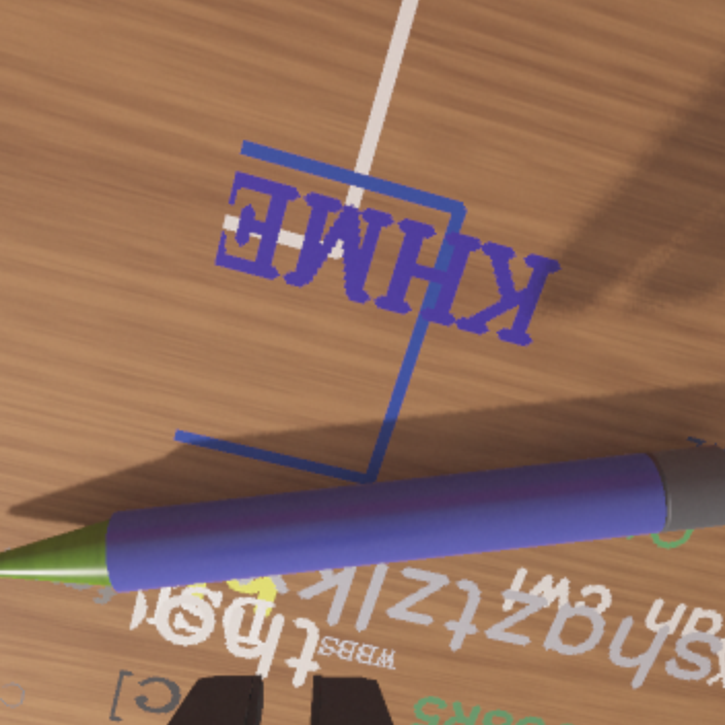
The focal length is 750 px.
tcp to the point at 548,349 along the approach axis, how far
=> 1.7 in
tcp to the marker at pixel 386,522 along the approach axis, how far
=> 1.1 in
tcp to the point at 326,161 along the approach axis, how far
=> 1.6 in
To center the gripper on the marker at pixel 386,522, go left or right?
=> right
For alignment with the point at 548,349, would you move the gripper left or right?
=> right
